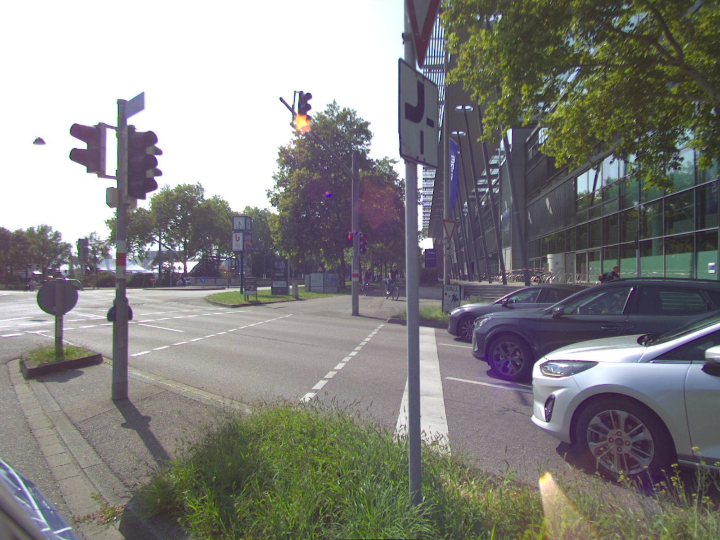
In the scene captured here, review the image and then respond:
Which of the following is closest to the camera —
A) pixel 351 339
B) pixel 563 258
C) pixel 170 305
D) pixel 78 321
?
pixel 351 339

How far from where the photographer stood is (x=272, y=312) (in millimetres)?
20385

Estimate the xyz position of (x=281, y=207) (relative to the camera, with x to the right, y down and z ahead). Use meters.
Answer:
(-7.28, -5.69, 42.19)

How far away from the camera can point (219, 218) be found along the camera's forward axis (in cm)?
7878

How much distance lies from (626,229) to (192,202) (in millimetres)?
68107

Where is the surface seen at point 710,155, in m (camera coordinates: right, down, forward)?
(10.80, -3.45, 13.32)

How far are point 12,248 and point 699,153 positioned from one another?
261 feet

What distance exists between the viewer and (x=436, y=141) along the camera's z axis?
78.3 inches

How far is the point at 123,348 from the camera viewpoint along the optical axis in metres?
9.77

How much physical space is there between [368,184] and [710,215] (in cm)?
2739

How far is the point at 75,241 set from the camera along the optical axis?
6813 centimetres

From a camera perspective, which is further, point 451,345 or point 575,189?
point 575,189

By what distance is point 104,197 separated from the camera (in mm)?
5449

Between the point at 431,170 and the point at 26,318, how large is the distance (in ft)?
59.5

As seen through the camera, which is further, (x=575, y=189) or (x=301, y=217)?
(x=301, y=217)

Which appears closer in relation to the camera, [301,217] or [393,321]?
[393,321]

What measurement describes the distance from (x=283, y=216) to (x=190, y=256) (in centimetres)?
4716

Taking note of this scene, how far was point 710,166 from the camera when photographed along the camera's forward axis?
43.7 ft

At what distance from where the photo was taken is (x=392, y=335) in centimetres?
1246

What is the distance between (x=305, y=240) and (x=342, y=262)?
5979 mm

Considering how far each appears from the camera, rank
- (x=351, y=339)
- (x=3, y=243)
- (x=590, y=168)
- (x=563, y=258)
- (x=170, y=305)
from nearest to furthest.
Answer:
(x=351, y=339)
(x=590, y=168)
(x=170, y=305)
(x=563, y=258)
(x=3, y=243)

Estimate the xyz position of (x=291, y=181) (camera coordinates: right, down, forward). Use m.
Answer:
(-5.77, -7.31, 38.25)

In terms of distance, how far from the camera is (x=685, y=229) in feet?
136
